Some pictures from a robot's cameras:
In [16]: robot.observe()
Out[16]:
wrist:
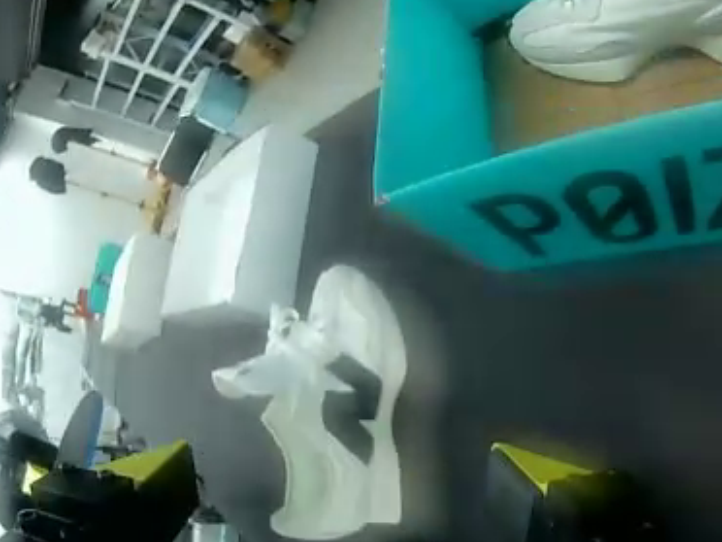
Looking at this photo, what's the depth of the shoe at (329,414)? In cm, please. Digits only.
35.4
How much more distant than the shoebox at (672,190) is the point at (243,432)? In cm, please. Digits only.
44.4
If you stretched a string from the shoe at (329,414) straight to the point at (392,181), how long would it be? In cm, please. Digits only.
21.3
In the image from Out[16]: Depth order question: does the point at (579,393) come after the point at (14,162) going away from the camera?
no
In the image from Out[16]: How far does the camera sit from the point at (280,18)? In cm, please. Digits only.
287.4
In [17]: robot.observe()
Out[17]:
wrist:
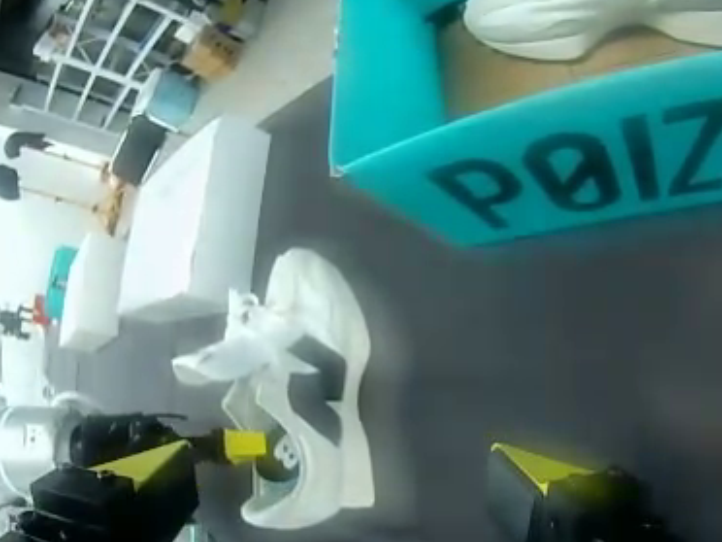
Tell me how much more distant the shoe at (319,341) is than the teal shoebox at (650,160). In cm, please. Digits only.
20.0
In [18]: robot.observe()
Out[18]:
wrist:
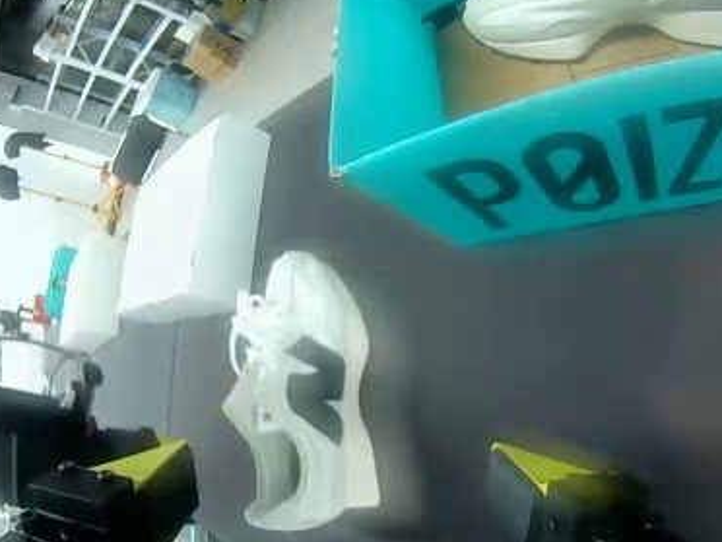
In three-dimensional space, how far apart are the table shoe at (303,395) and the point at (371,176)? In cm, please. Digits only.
20.6
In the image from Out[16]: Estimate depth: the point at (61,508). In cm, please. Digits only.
5.6
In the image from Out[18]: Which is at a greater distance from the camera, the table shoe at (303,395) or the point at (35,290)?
point at (35,290)
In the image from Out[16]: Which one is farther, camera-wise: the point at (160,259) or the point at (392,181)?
point at (160,259)
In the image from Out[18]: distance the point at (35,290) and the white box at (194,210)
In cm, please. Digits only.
416.2
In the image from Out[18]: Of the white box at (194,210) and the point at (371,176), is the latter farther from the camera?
no
